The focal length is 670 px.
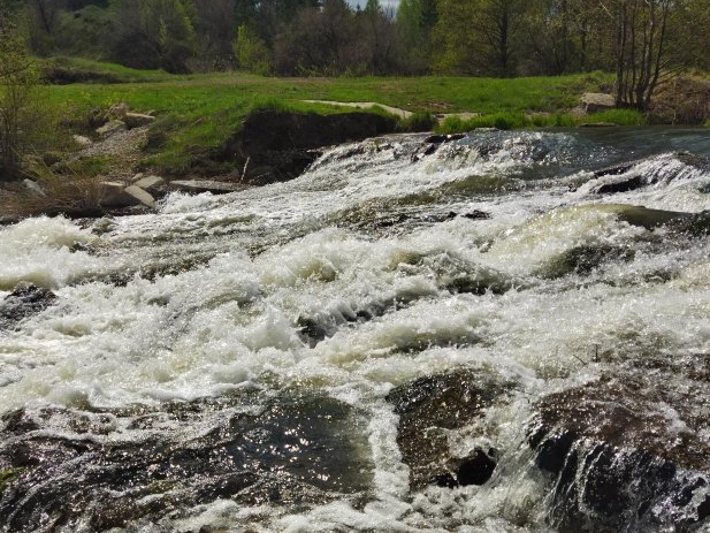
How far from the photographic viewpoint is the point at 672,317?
19.9ft

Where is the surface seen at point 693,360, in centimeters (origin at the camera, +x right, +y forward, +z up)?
(256, 520, -72)

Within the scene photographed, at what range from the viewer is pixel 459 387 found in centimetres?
537

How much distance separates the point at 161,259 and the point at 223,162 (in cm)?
854

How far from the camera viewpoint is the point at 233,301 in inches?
303

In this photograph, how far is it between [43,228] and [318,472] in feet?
31.3

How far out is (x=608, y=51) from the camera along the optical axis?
22.9 m

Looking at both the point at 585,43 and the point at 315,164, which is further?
the point at 585,43

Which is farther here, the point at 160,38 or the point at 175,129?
the point at 160,38

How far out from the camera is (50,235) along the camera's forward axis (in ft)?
38.5

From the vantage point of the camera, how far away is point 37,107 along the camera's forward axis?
1776cm

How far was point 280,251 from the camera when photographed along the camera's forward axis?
9618 millimetres

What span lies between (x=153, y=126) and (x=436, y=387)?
18.2m

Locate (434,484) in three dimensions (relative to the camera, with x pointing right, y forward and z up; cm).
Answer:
(51, 430, -140)

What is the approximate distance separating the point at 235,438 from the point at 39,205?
1146 centimetres

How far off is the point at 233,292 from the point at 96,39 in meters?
54.8

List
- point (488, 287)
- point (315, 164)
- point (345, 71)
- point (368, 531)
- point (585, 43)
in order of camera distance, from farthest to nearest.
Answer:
point (345, 71)
point (585, 43)
point (315, 164)
point (488, 287)
point (368, 531)

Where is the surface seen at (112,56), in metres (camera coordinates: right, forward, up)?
(-18.52, 51.02, 15.94)

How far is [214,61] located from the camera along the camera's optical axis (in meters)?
50.1

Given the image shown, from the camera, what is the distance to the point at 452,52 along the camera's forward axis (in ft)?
142

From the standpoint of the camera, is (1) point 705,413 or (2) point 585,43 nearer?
(1) point 705,413

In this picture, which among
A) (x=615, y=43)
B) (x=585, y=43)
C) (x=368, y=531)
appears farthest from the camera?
(x=585, y=43)

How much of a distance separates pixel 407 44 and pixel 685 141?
39.7 m
